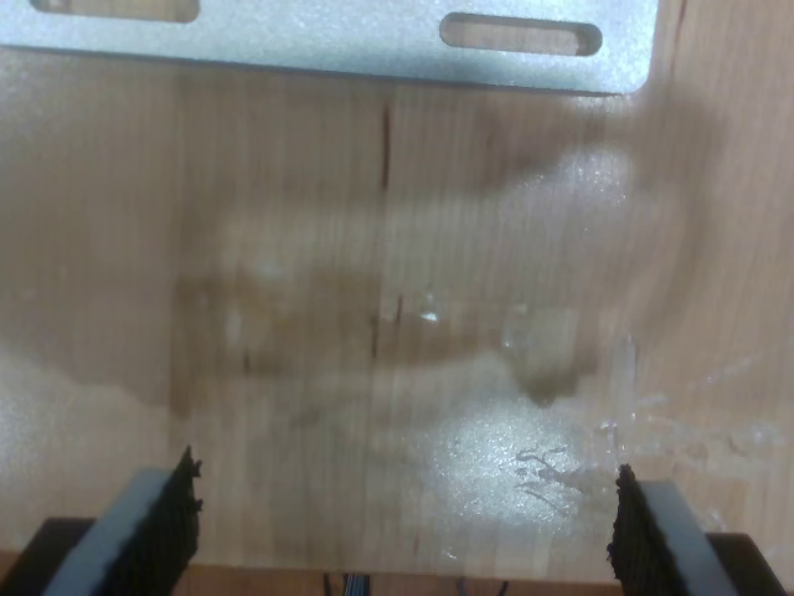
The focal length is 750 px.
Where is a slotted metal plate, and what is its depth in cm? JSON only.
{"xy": [390, 37], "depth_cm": 14.8}
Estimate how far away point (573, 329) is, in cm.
16.9
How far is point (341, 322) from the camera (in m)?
0.165
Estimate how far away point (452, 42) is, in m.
0.150
